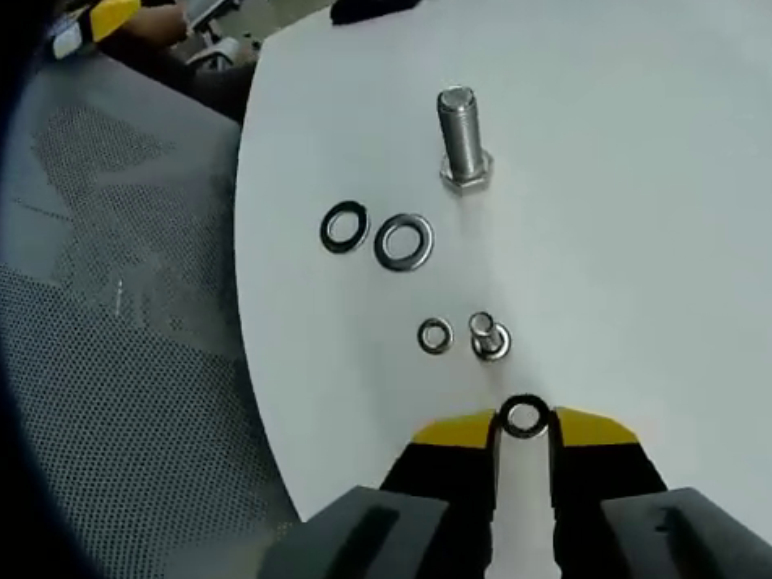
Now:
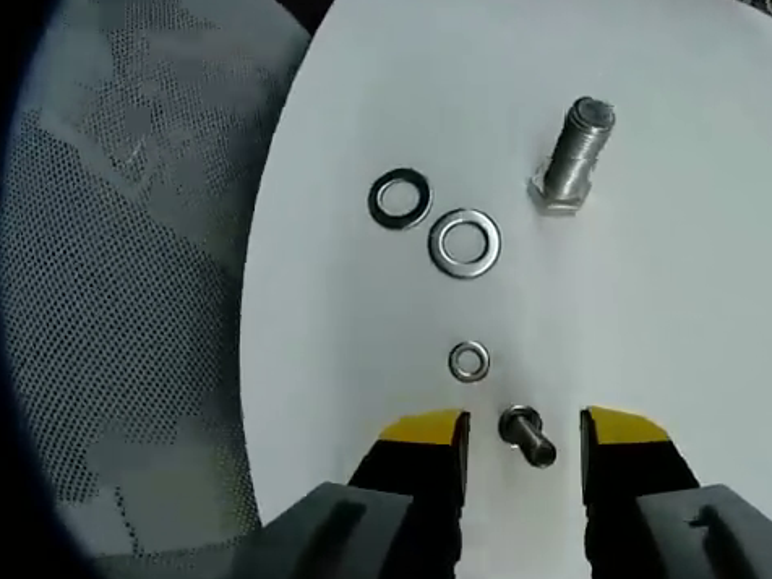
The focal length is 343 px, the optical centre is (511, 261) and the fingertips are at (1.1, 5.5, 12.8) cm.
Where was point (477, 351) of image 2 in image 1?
[441, 325]
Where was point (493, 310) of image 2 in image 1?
[441, 286]
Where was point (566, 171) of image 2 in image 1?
[462, 153]
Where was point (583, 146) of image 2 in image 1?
[462, 127]
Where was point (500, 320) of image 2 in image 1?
[448, 292]
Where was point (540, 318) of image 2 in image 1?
[483, 279]
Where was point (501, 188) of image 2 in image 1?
[420, 188]
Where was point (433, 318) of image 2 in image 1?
[396, 310]
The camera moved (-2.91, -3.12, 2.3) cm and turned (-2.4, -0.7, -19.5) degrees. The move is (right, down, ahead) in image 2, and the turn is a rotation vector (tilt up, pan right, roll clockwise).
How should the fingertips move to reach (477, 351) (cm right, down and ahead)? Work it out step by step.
Match in image 1: (441, 325)
Lens distortion: small
Without the rotation = (441, 325) rotated by (2.4, 0.7, 19.5) degrees = (431, 284)
Shift in y = 284 - 351 = -67 px
Pixels from centre = 284 - 261 = 23 px
Depth = (focal length * move down - pixels from centre * move ahead) / shift = (343 * (-3.12) - 23 * 2.3) / (-67) = (-1070.16 - 52.9) / (-67) = -1123.06 / (-67) = 16.8 cm
Right of the camera = (x - centre x) * depth / focal length = (477 - 511) * 16.8 / 343 = -1.7 cm
Down from the camera = (y - centre y) * depth / focal length = (351 - 261) * 16.8 / 343 = 4.4 cm
From the fingertips = (right, down, depth) - fingertips = (-1.7, 4.4, 16.8) - (1.1, 5.5, 12.8) = (-2.8, -1.1, 4.0) cm
Would closing now pinch that exact spot? no
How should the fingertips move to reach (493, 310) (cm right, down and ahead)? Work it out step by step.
Match in image 1: (441, 286)
Lens distortion: small
Without the rotation = (441, 286) rotated by (2.4, 0.7, 19.5) degrees = (443, 248)
Shift in y = 248 - 310 = -62 px
Pixels from centre = 248 - 261 = -13 px
Depth = (focal length * move down - pixels from centre * move ahead) / shift = (343 * (-3.12) - (-13) * 2.3) / (-62) = (-1070.16 - (-29.9)) / (-62) = -1040.26 / (-62) = 16.8 cm
Right of the camera = (x - centre x) * depth / focal length = (493 - 511) * 16.8 / 343 = -0.9 cm
Down from the camera = (y - centre y) * depth / focal length = (310 - 261) * 16.8 / 343 = 2.4 cm
From the fingertips = (right, down, depth) - fingertips = (-0.9, 2.4, 16.8) - (1.1, 5.5, 12.8) = (-2.0, -3.1, 4.0) cm
Would closing now pinch that exact spot? no
